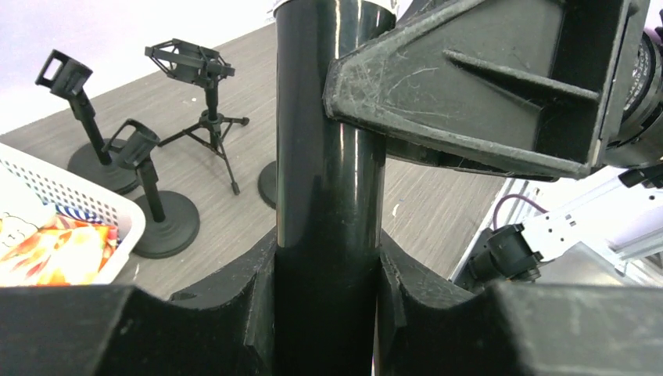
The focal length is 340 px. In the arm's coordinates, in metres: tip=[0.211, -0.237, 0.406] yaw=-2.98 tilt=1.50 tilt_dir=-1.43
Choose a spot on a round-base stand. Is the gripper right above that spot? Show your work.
Round-base stand: pixel (169, 235)
Where the gripper would land: (325, 230)
Offset right in the image ≈ -0.155 m
Offset up in the image ≈ 0.169 m
Image right, in the arm's axes = (cos(yaw), sin(yaw)) = (cos(-2.98), sin(-2.98)) = (-0.987, -0.161)
Image up, in the arm's axes = (-sin(yaw), cos(yaw)) = (0.161, -0.987)
Move = offset right × image right + offset up × image up = -0.155 × (-0.987, -0.161) + 0.169 × (0.161, -0.987) = (0.180, -0.142) m
Target = tip + move = (0.211, -0.237) + (0.180, -0.142) = (0.391, -0.379) m
Length of the move = √(0.180² + (-0.142)²) = 0.229 m
Lined up (within 0.02 m)? 0.229 ≥ 0.02, so no
